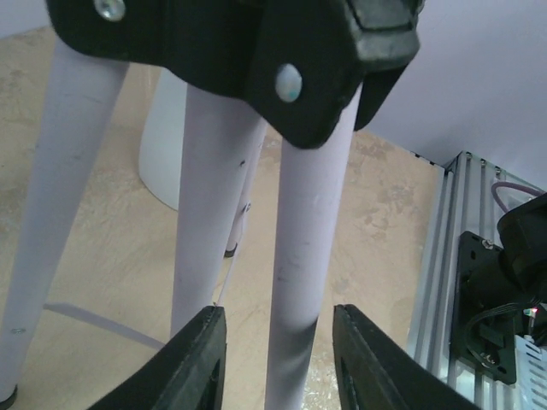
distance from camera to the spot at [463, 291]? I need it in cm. 40.7 cm
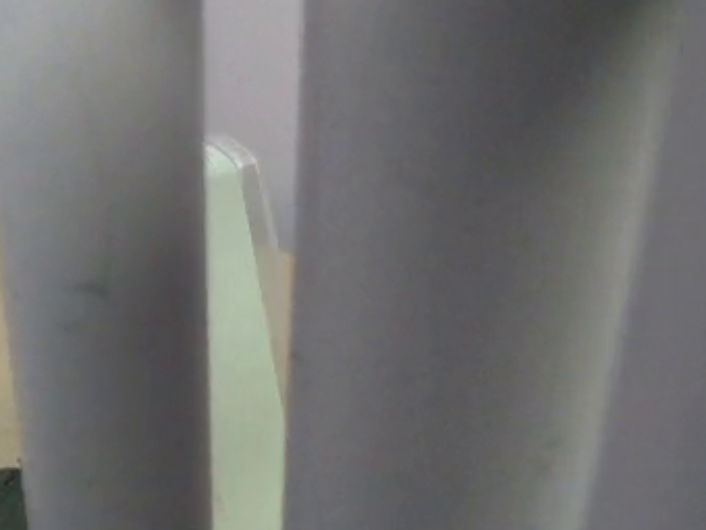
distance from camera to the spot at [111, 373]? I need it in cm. 5.1 cm
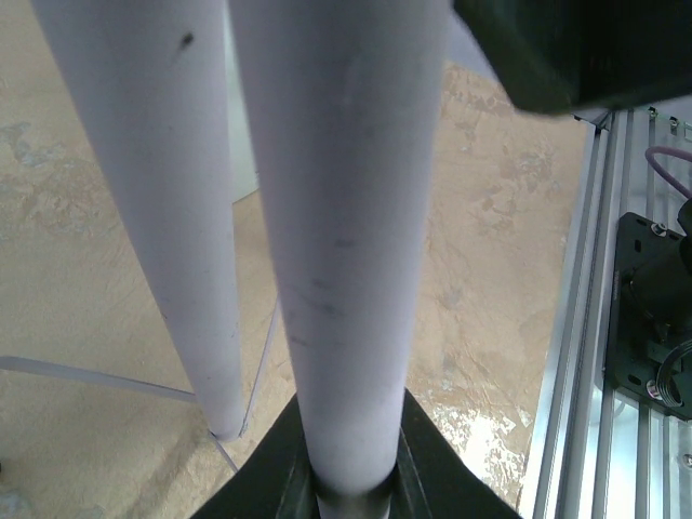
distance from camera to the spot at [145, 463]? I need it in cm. 24.3 cm
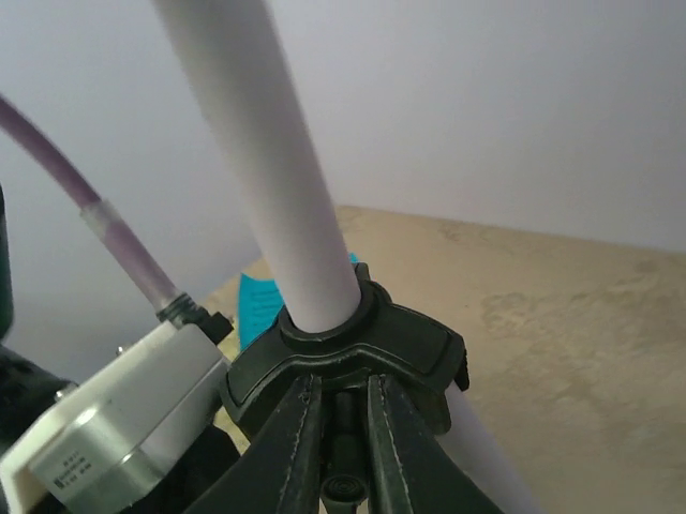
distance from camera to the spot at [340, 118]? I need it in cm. 78.8 cm
